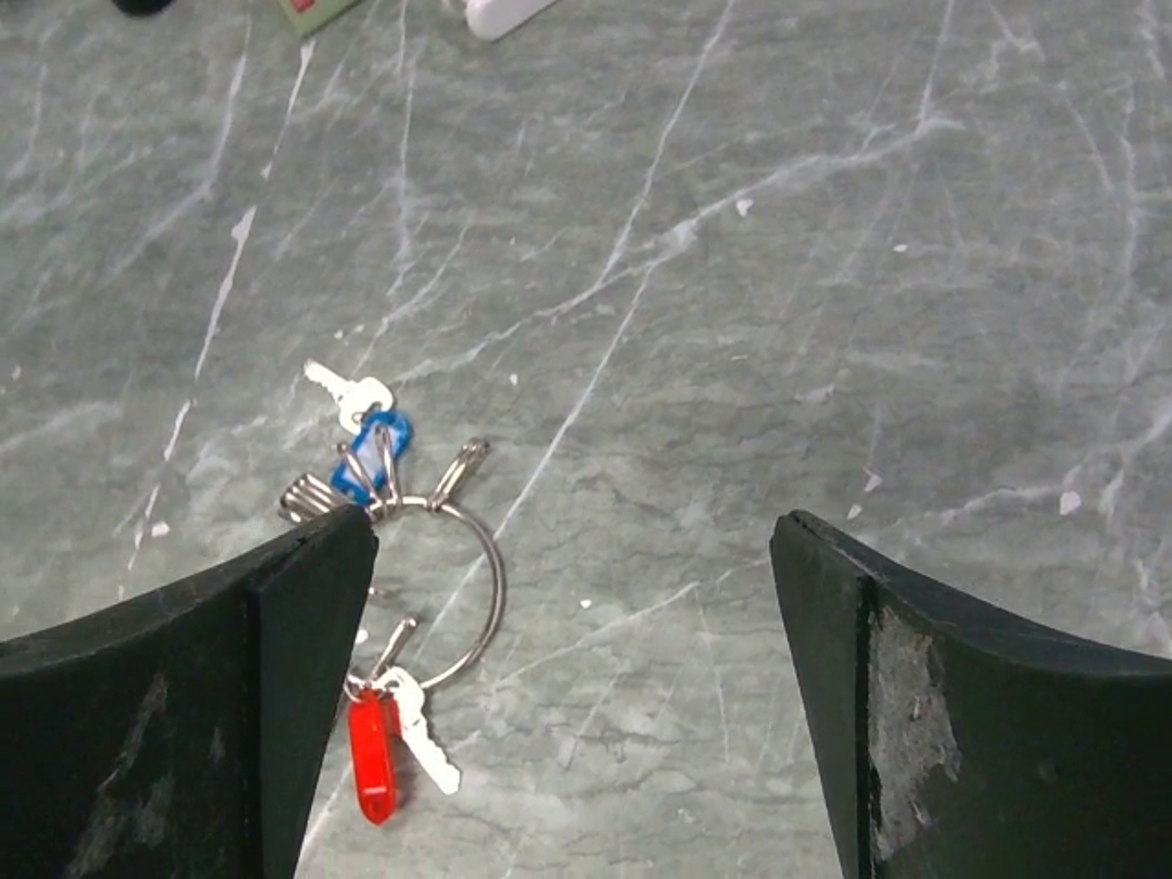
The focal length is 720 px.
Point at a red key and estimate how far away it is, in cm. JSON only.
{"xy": [372, 724], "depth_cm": 27.8}
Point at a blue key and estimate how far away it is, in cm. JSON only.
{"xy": [343, 480], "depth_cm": 32.6}
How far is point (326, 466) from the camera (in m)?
0.33
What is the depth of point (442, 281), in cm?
35.6
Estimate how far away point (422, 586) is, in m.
0.31
